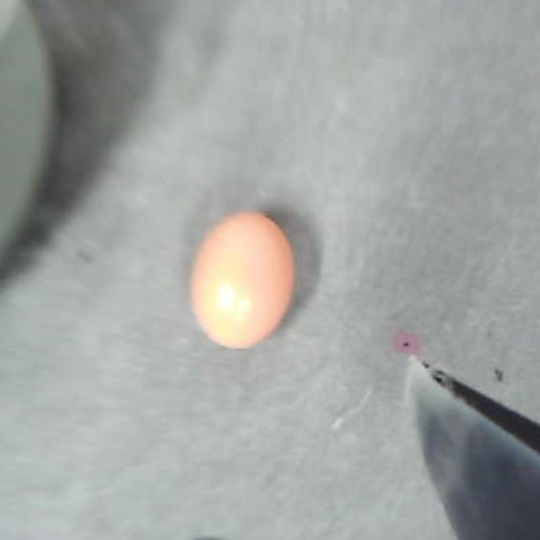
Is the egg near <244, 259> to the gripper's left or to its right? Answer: Right.
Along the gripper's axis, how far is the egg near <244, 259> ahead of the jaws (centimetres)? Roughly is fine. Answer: 13 centimetres.
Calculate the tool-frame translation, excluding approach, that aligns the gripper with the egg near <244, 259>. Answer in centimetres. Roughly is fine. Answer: Right: 2 centimetres, down: 3 centimetres.
